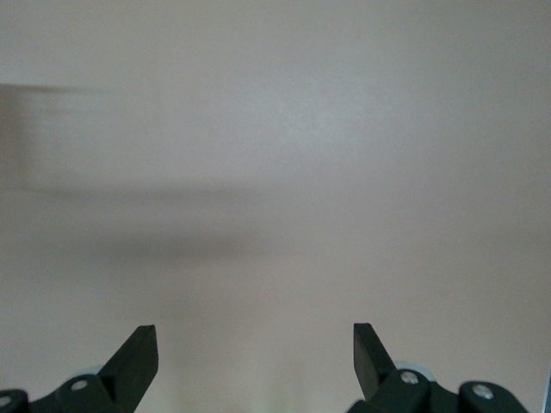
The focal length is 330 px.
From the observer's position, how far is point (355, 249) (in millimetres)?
617

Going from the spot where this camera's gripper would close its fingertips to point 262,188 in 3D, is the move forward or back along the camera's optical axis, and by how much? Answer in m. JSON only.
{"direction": "forward", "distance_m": 0.425}

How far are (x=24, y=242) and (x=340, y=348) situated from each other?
0.612 meters

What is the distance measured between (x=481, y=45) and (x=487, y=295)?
1.519ft

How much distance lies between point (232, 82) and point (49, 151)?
33.2 centimetres

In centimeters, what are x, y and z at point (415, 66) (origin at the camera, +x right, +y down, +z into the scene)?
(23.6, -24.3, 56.8)

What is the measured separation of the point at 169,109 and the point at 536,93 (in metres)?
0.644

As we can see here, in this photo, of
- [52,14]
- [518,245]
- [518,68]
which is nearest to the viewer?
[52,14]

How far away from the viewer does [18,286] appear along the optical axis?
0.594m

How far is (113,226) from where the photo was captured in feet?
1.923

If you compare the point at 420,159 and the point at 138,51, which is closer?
the point at 138,51

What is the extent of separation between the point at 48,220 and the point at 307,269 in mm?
468

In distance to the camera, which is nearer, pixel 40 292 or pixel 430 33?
pixel 430 33

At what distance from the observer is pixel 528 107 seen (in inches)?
23.19

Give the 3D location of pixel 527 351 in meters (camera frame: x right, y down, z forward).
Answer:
(0.507, 0.292, 0.671)

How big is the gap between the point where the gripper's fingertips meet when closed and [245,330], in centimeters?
50.2

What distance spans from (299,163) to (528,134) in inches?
16.52

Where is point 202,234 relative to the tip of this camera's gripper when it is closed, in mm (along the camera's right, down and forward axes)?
(-123, -12, 433)

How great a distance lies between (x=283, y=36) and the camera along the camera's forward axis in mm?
549

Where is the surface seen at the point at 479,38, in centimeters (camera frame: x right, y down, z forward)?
(34.7, -29.1, 56.5)

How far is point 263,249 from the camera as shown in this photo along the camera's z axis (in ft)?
1.992

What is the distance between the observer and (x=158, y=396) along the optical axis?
645 millimetres

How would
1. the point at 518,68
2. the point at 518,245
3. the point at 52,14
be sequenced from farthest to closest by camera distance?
1. the point at 518,245
2. the point at 518,68
3. the point at 52,14

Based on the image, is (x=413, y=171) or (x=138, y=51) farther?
(x=413, y=171)

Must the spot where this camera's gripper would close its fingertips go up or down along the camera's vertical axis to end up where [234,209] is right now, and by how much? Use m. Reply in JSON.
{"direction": "up", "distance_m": 0.057}

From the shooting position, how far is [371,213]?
60.7 cm

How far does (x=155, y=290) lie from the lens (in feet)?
1.998
